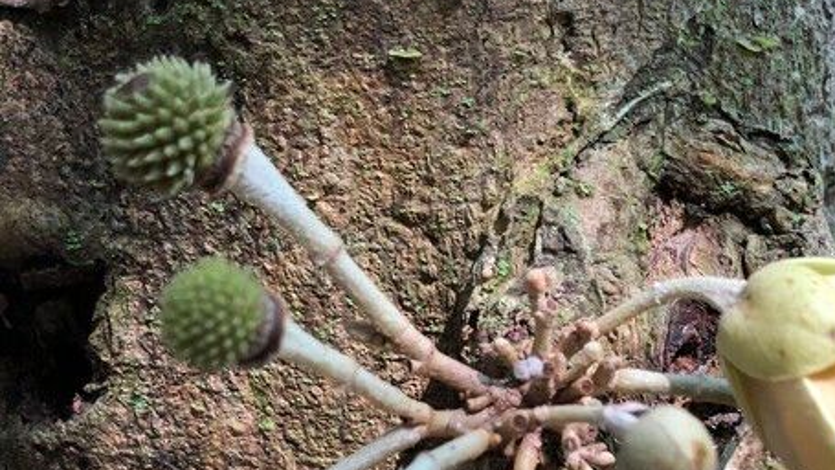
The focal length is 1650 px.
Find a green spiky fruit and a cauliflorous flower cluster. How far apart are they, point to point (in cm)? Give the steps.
Green spiky fruit: at (166, 123), depth ≈ 19.0 cm
Cauliflorous flower cluster: at (560, 380), depth ≈ 20.5 cm
Difference across the image ≈ 5.4 cm
Depth difference = 20.5 - 19.0 = 1.5 cm
Straight-line distance = √(difference across the image² + depth difference²) = √(5.4² + 1.5²) = 5.6 cm
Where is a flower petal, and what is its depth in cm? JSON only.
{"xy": [808, 439], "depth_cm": 19.3}
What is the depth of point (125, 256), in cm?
23.5
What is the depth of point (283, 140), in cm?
22.7
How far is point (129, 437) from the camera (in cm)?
23.7
